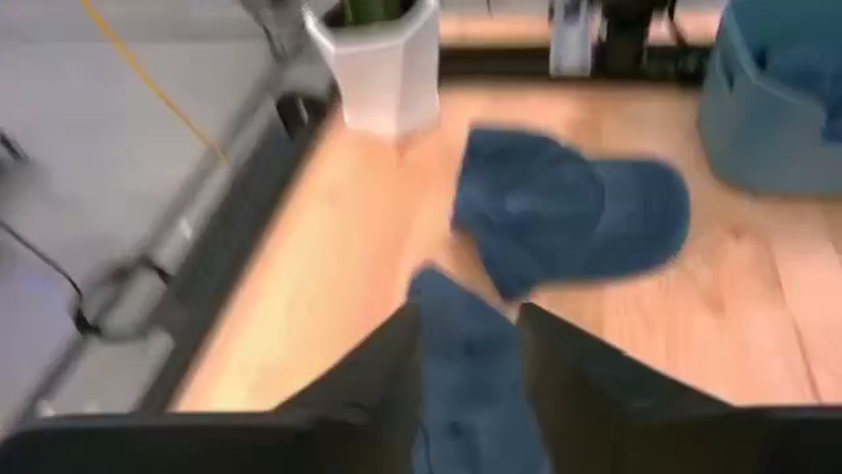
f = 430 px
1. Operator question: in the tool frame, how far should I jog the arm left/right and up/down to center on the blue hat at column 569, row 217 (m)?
Right 0.113 m; down 0.050 m
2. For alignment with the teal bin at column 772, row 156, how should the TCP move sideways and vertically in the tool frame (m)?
Right 0.293 m; up 0.000 m
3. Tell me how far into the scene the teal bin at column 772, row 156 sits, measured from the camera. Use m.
Approximately 0.368 m
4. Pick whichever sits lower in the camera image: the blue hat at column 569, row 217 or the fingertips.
The fingertips
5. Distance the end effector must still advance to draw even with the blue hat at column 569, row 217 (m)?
Approximately 0.255 m
